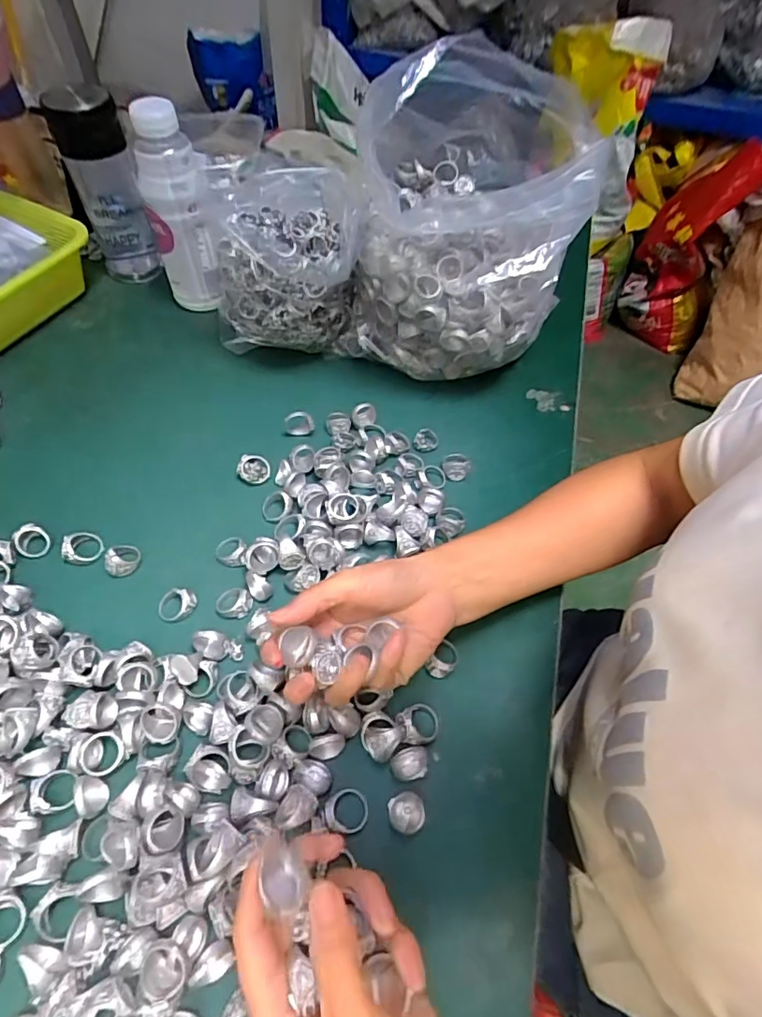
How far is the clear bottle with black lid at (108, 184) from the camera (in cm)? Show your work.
Opposite edges: (69, 85), (148, 280)
True size: about 23.6 cm
Size in pixels = sqrt((148 - 69)^2 + (280 - 85)^2) = 210 px
Focal length: about 540 px
Depth = focal length * true size / size in pixels = 540 * 23.6 / 210 = 60.7 cm
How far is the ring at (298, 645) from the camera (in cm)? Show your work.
Opposite edges: (298, 626), (298, 670)
True size: about 2.7 cm
Size in pixels = 670 - 626 = 44 px
Depth = focal length * true size / size in pixels = 540 * 2.7 / 44 = 33.1 cm
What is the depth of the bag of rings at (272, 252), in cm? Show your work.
Opposite edges: (276, 154), (277, 349)
True size: about 20.3 cm
Size in pixels = sqrt((277 - 276)^2 + (349 - 154)^2) = 195 px
Depth = focal length * true size / size in pixels = 540 * 20.3 / 195 = 56.2 cm
